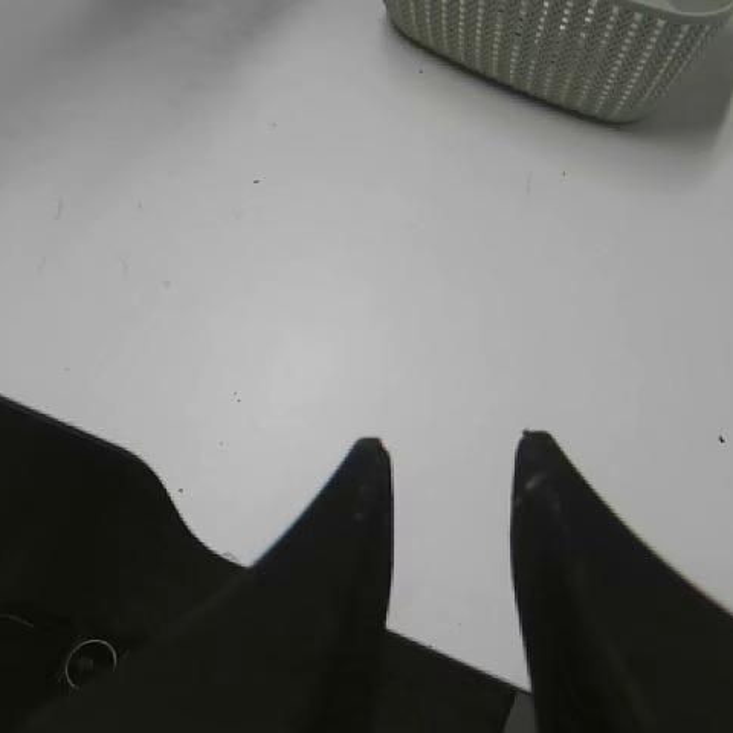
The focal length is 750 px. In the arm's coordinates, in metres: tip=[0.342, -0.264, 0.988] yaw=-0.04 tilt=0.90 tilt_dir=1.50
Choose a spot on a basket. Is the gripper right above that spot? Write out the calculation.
Basket: at (561, 46)
Going straight down, the gripper lands at: (428, 630)
Offset right in the image ≈ 0.065 m
Offset up in the image ≈ 0.273 m
Image right, in the arm's axes = (cos(yaw), sin(yaw)) = (cos(-0.04), sin(-0.04)) = (0.999, -0.040)
Image up, in the arm's axes = (-sin(yaw), cos(yaw)) = (0.040, 0.999)
Move = offset right · image right + offset up · image up = 0.065 · (0.999, -0.040) + 0.273 · (0.040, 0.999) = (0.076, 0.270) m
Target = tip + move = (0.342, -0.264) + (0.076, 0.270) = (0.418, 0.006) m
Length of the move = √(0.076² + 0.270²) = 0.280 m
Lined up (within 0.02 m)? 0.280 ≥ 0.02, so no
